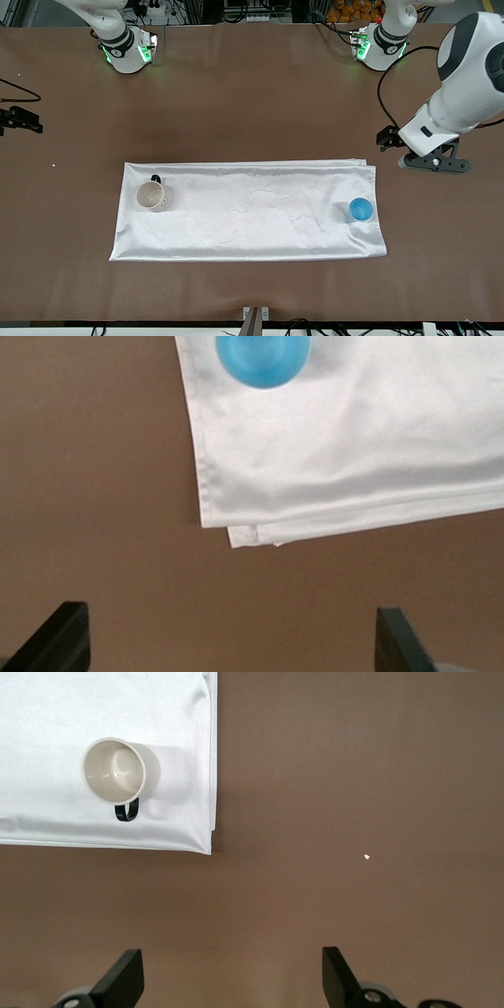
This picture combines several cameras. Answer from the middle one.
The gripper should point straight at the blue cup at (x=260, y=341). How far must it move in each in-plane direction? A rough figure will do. Right 1 cm, then up 12 cm
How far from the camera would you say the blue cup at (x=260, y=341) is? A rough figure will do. 38 cm
